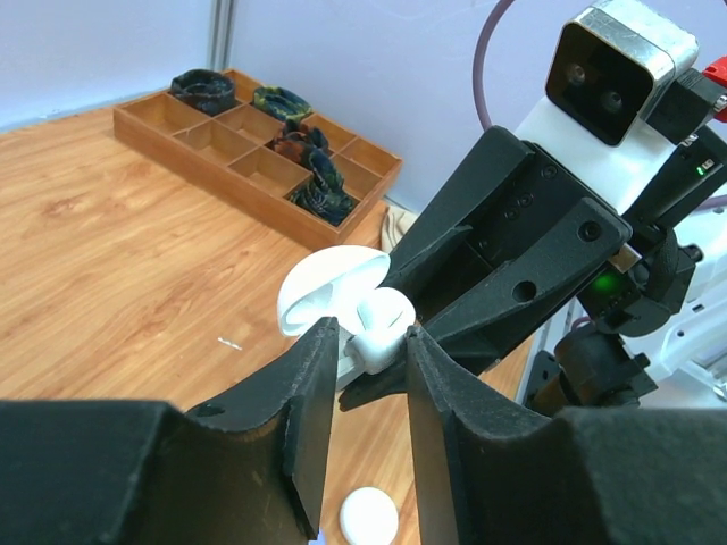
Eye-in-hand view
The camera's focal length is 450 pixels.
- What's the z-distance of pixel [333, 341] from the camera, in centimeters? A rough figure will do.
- 14 centimeters
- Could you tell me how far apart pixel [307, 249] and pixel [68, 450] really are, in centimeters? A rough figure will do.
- 56 centimeters
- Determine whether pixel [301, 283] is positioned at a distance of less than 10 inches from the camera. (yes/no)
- yes
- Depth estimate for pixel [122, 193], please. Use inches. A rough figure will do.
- 21 inches
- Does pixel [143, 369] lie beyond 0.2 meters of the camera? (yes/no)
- yes
